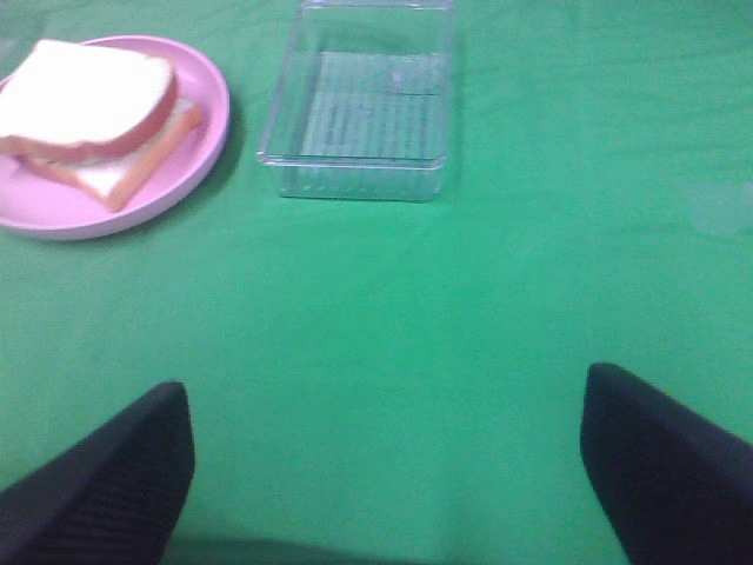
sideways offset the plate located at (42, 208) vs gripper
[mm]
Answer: 246 left
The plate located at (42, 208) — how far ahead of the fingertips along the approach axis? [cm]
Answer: 34
